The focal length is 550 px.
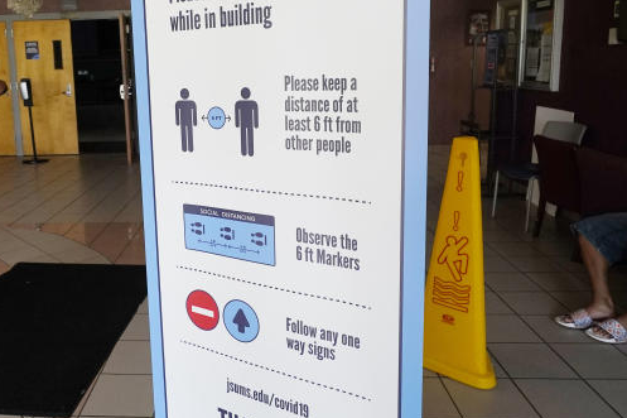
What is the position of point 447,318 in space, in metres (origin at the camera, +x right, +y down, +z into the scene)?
(0.58, 0.48, 2.65)

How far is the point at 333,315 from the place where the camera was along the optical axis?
135cm

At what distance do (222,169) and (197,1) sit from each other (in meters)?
0.43

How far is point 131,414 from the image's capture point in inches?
89.1

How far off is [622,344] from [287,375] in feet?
7.40

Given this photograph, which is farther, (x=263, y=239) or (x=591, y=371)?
(x=591, y=371)

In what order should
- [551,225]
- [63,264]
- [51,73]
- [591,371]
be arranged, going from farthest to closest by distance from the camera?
[51,73], [551,225], [63,264], [591,371]

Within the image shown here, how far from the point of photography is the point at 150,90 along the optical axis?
1.44 metres

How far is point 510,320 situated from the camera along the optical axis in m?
3.25

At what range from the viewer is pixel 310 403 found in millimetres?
1440

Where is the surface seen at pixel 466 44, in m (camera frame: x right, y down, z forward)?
(2.28, -2.53, 8.61)

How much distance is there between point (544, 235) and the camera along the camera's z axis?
15.6 feet

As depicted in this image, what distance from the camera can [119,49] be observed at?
26.9ft

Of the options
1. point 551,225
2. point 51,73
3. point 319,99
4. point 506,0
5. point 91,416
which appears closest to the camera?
point 319,99

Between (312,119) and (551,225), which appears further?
(551,225)

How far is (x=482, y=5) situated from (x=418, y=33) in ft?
27.0

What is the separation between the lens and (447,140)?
358 inches

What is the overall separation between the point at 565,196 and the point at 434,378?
201cm

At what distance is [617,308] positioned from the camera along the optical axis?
348 cm

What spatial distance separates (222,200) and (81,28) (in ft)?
26.8

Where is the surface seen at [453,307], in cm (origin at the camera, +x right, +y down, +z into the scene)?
(60, 42, 263)

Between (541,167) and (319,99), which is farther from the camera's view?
(541,167)

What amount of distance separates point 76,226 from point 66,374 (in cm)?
252
